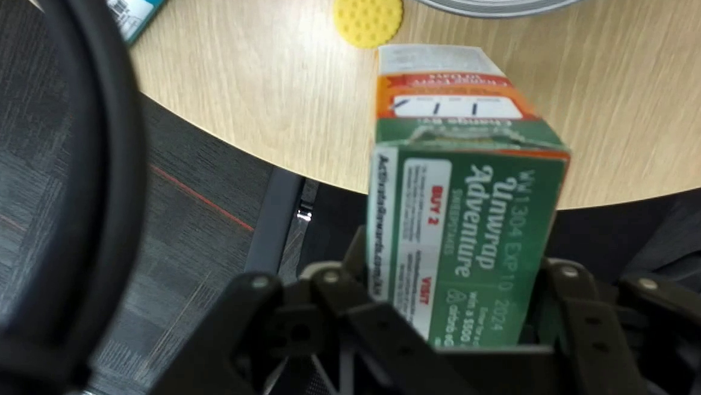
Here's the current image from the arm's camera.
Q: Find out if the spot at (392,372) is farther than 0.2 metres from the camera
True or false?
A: False.
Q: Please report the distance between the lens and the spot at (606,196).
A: 0.355 metres.
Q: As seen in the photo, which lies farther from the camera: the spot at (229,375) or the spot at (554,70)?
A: The spot at (554,70).
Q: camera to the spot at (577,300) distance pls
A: 0.107 metres.
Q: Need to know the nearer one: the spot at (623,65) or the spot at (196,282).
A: The spot at (623,65).
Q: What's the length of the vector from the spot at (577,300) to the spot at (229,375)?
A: 0.082 metres.
